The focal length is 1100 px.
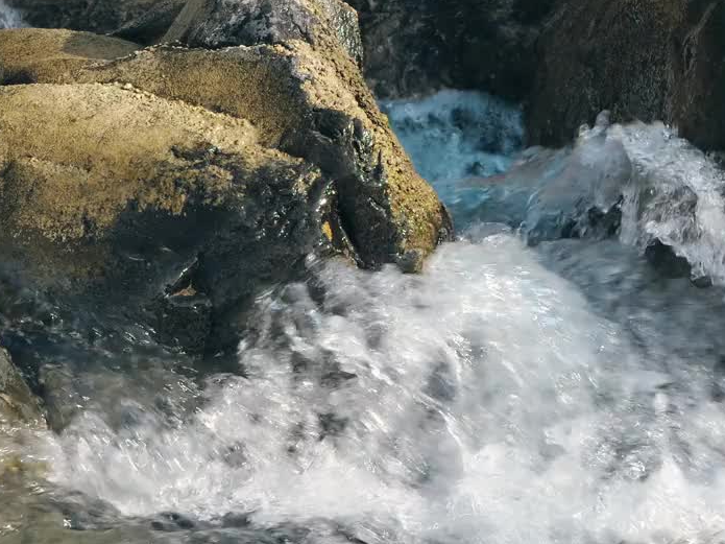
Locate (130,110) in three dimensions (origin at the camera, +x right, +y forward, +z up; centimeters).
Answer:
(-83, 401, 58)

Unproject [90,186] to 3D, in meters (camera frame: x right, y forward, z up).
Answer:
(-0.90, 3.72, 0.29)

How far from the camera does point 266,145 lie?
3.93 metres

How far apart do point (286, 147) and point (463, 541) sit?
1590mm

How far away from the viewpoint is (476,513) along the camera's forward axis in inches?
126

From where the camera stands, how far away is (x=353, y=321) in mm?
3804

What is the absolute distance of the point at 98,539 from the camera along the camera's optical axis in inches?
112

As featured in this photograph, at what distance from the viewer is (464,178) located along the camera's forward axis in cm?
626

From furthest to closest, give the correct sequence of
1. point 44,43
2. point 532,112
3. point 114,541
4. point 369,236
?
point 532,112 > point 44,43 > point 369,236 > point 114,541

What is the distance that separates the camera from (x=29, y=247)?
3651 millimetres

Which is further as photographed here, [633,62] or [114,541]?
[633,62]

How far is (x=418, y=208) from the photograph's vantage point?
422 centimetres

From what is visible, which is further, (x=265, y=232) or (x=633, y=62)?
(x=633, y=62)

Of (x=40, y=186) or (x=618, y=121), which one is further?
(x=618, y=121)

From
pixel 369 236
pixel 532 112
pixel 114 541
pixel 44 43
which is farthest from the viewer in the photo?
pixel 532 112

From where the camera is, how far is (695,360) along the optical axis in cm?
384

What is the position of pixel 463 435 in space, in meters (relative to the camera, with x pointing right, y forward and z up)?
(0.33, 3.56, -0.53)

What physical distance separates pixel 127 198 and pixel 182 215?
7.5 inches

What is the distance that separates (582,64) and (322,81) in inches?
80.5

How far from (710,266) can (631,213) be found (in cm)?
51

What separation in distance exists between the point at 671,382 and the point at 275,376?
1361 millimetres

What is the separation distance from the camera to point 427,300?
3980 mm

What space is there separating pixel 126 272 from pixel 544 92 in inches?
130
